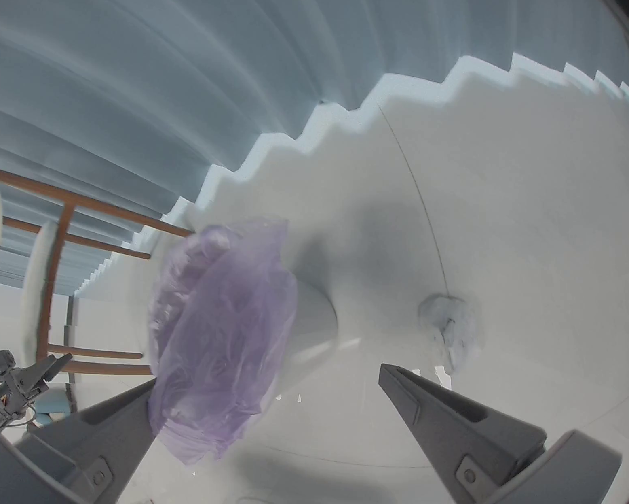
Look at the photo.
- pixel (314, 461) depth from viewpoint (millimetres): 297
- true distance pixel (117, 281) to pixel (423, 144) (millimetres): 1422
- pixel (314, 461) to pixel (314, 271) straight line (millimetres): 385
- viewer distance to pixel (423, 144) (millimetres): 384
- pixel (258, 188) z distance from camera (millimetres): 532
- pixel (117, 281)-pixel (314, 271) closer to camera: pixel (314, 271)
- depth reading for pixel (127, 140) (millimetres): 372
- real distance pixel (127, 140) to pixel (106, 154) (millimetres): 65
